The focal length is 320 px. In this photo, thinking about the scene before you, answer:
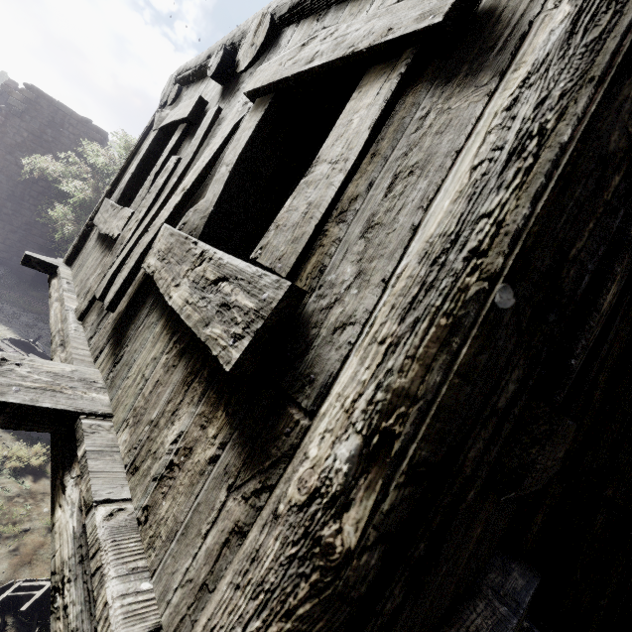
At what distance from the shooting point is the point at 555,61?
74 centimetres

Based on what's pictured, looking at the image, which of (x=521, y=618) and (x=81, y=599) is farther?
(x=521, y=618)

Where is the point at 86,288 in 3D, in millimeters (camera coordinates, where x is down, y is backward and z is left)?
(-250, -2847, 2048)

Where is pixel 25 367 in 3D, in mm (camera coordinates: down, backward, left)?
(252, -1558, 1421)

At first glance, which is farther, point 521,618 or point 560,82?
point 521,618

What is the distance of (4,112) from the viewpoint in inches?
704

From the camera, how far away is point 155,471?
1141mm

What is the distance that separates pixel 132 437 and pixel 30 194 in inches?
1012

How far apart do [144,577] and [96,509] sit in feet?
0.95

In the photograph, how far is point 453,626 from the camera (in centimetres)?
124

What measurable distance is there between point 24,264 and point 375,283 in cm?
429

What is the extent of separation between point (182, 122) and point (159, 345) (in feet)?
7.69

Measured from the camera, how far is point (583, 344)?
1.08m

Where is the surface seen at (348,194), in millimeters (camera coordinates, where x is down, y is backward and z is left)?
(-398, -1042, -109)

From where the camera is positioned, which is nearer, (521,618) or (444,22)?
(444,22)

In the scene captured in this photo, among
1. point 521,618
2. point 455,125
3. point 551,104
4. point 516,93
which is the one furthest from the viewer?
point 521,618

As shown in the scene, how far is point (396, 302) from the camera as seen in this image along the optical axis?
0.73m

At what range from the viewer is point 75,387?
5.23ft

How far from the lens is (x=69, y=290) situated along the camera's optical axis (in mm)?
3049

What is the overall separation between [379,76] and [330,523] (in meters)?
1.41

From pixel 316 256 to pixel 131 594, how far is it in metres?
1.10

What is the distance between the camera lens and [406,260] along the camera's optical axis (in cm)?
79

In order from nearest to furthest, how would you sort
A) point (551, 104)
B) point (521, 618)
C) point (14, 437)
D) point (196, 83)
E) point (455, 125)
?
point (551, 104) < point (455, 125) < point (521, 618) < point (196, 83) < point (14, 437)
